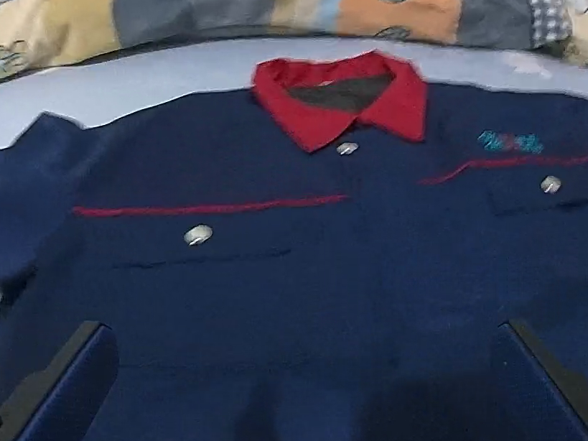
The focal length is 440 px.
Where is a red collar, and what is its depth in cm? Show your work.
Pixel: (398, 109)
Edge pixels: (265, 107), (426, 94)
Span in the image = √((426 − 265)² + (107 − 94)²) = 162 px
Real span ≈ 16.1 cm
Depth = focal length × real span ÷ span in the image = 440 × 16.1 ÷ 162 = 43.7 cm
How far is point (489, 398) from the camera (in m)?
0.199
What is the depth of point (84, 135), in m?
0.394
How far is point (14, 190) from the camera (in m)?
0.326
